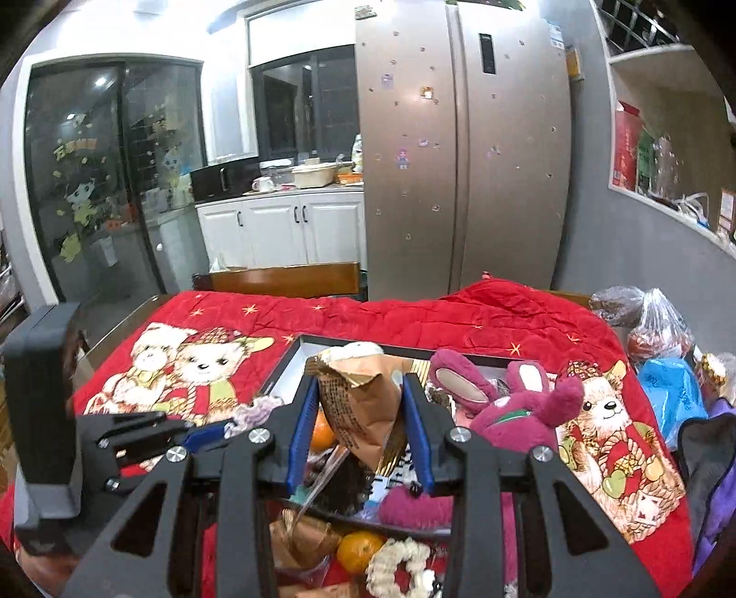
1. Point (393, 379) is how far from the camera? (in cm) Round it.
Roughly 11 cm.
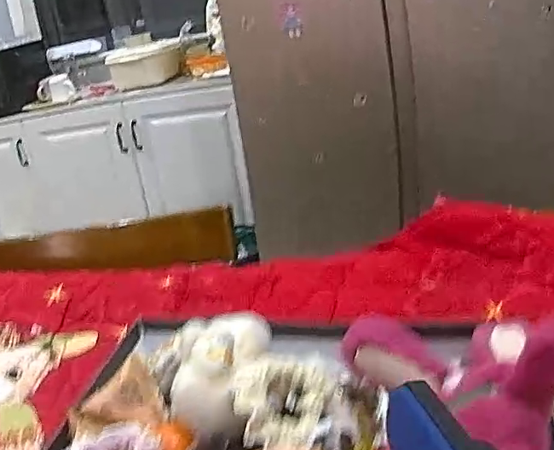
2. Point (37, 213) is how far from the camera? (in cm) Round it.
Roughly 196 cm.
